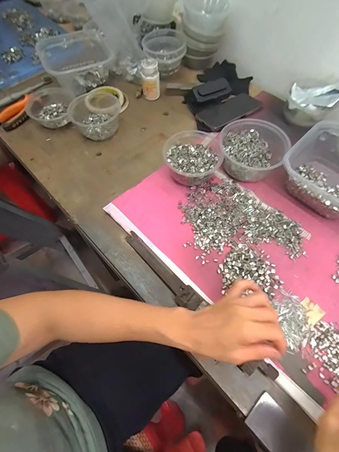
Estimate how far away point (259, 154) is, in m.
0.470
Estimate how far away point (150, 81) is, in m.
0.606
